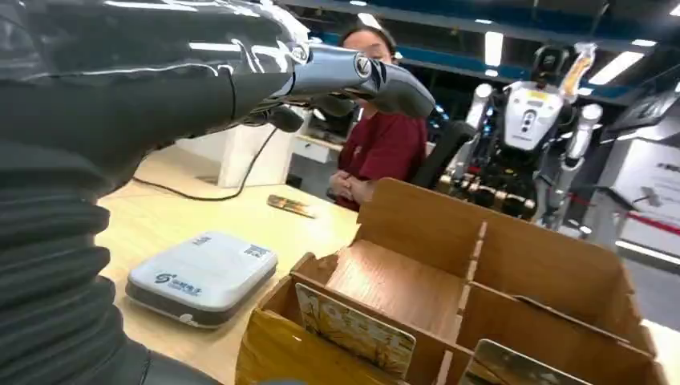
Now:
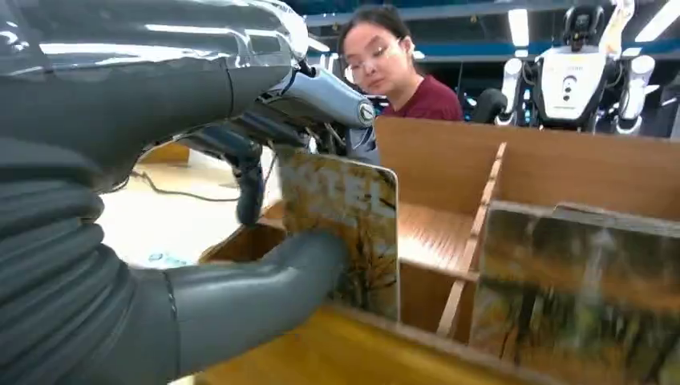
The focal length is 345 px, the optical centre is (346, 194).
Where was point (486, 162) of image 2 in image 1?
[469, 234]
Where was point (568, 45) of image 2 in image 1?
[534, 81]
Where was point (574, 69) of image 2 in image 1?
[536, 104]
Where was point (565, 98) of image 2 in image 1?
[524, 129]
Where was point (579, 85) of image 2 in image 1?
[537, 120]
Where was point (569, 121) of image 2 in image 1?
[524, 151]
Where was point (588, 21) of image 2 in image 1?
[554, 62]
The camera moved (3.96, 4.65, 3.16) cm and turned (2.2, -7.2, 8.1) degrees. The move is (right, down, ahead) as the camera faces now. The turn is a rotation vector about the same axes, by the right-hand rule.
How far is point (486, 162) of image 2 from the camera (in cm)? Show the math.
Same point in image 1: (469, 234)
Lens distortion: small
With the camera's turn undone = (469, 234) rotated by (-2.2, 7.2, -8.1) degrees = (527, 228)
Parallax in y = 228 - 162 = 66 px
Pixels from centre = 228 - 194 = 34 px
Depth = (focal length * move down - pixels from centre * move ahead) / parallax = (345 * 4.65 - 34 * 3.16) / 66 = (1604.25 - 107.44) / 66 = 1496.81 / 66 = 22.7 cm
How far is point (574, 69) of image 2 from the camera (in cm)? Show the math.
Same point in image 1: (536, 104)
Lens distortion: small
With the camera's turn undone = (536, 104) rotated by (-2.2, 7.2, -8.1) degrees = (579, 81)
Parallax in y = 81 - 69 = 12 px
Pixels from centre = 81 - 194 = -113 px
Depth = (focal length * move down - pixels from centre * move ahead) / parallax = (345 * 4.65 - (-113) * 3.16) / 12 = (1604.25 - (-357.08)) / 12 = 1961.33 / 12 = 163.4 cm
